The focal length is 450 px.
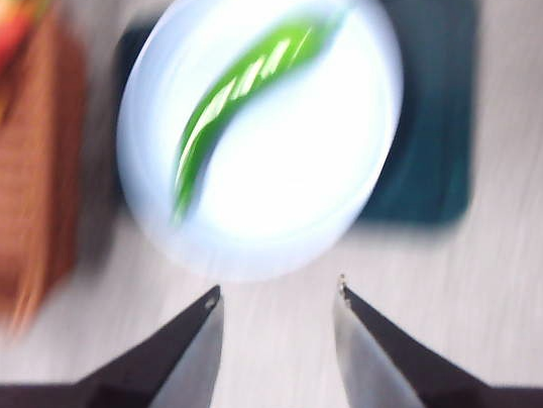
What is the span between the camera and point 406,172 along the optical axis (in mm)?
268

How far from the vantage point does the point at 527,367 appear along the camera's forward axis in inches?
9.48

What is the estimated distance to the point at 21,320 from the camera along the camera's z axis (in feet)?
1.096

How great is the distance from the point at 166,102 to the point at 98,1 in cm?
13.2

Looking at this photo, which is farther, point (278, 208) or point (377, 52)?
point (278, 208)

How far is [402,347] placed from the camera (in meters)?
0.092

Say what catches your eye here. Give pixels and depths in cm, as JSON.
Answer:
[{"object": "plate", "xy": [353, 171], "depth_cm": 27.0}, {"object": "pepper", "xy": [241, 80], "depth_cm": 28.9}]

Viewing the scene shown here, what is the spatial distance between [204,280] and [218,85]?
140mm

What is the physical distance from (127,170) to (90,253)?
82 millimetres

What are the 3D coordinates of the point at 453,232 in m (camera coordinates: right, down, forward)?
(0.104, 0.016, 0.258)

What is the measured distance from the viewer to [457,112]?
0.835ft

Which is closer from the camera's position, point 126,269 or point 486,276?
point 486,276

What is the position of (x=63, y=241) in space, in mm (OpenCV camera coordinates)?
(-165, 30, 366)

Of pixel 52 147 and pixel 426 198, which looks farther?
pixel 52 147

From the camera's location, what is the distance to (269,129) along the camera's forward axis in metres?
0.307

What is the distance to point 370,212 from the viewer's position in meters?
0.278

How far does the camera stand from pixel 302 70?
11.45 inches

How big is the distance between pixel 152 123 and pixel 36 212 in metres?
0.104
